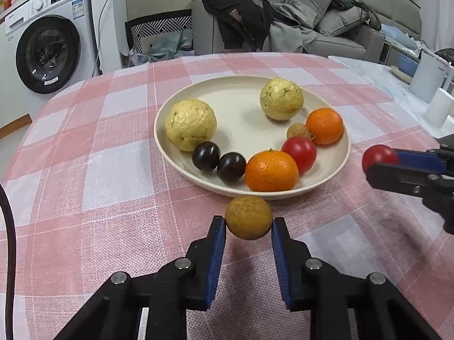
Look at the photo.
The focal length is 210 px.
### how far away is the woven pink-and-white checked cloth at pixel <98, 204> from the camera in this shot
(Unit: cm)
Around 15.2cm.

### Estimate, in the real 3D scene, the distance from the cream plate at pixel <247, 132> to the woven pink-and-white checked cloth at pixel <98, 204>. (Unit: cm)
Around 16.5cm.

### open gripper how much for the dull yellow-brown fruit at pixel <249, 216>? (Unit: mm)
Around 27mm.

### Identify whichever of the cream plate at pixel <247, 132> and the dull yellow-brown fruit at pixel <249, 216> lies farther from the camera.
The cream plate.

